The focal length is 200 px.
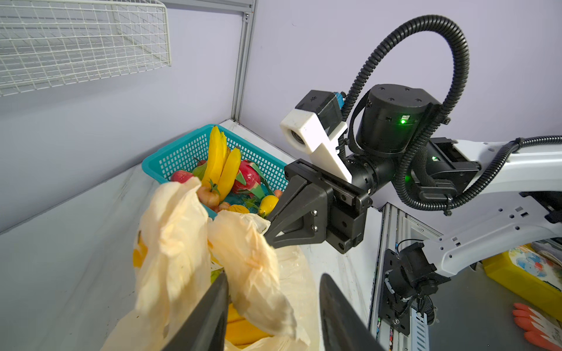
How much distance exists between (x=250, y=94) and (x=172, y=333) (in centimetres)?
83.6

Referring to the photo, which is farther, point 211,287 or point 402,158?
point 402,158

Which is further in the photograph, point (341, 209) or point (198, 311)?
point (341, 209)

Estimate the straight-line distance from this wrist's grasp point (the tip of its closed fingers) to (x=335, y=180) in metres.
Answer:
0.138

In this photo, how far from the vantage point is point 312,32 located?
618 millimetres

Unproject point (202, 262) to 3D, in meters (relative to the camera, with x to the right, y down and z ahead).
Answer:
(-0.037, 0.042, 0.098)

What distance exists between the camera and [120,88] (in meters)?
0.459

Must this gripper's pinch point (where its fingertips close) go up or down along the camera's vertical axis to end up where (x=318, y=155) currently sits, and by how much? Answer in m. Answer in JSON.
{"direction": "up", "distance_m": 0.067}

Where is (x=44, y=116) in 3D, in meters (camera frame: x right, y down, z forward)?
(-0.434, -0.098, 0.370)

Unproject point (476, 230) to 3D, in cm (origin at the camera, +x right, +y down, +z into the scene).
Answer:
(37.6, 10.1, 36.9)

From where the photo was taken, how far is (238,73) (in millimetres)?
786

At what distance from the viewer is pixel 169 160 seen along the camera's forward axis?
51.0 cm

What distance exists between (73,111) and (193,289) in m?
0.516

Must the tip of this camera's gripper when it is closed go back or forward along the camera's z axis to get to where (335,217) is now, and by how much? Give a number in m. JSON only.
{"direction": "forward", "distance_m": 0.117}

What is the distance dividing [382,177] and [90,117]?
1.915 ft

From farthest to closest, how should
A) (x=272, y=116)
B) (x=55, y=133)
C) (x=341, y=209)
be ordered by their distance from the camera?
(x=272, y=116) > (x=55, y=133) > (x=341, y=209)

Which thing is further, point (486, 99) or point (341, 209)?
point (486, 99)

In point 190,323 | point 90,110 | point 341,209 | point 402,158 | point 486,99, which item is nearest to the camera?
point 190,323

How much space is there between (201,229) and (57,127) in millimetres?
504

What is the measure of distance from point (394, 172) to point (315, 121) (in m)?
0.156

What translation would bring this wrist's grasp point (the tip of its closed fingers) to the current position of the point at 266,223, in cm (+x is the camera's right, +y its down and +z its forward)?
(-0.9, -0.4, 10.3)

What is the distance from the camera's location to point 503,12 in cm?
42.7

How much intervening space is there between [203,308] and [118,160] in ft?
2.032

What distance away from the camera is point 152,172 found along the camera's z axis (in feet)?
1.432

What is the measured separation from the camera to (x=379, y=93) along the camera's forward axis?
211 mm

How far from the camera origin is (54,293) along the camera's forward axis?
342 millimetres

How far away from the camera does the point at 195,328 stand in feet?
0.207
